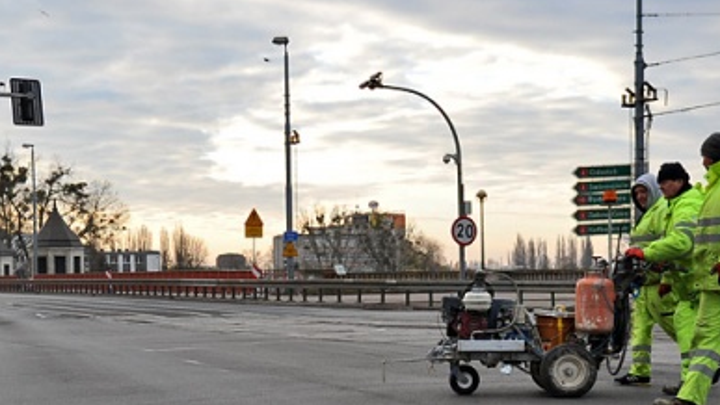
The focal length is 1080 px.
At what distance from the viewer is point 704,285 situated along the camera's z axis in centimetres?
762

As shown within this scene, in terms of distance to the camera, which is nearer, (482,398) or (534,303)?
(482,398)

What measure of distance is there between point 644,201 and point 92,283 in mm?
51653

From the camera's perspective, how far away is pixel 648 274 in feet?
28.6

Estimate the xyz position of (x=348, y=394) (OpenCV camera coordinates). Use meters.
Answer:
(-0.09, 1.64, 9.14)

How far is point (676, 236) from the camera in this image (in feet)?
26.9

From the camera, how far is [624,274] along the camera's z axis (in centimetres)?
863

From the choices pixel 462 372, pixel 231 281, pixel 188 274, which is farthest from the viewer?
pixel 188 274

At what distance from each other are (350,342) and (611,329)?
310 inches

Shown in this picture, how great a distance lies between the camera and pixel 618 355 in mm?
9635

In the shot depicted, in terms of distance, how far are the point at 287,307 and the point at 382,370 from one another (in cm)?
2388

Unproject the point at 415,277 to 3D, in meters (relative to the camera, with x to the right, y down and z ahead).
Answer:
(3.14, 4.25, 60.63)

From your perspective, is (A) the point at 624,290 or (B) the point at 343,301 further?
(B) the point at 343,301

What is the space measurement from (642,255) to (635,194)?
71.6 inches

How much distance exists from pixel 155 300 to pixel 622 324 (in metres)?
38.5

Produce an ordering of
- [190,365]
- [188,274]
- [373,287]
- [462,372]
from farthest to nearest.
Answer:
[188,274], [373,287], [190,365], [462,372]

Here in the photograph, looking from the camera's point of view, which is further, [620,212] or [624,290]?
[620,212]

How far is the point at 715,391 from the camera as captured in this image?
896 cm

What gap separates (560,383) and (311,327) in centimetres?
1319

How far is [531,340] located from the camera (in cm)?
885

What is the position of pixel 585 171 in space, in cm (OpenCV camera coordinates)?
(628, -85, 3002)

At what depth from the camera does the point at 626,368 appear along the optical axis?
11.2 meters

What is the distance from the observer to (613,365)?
38.8 ft
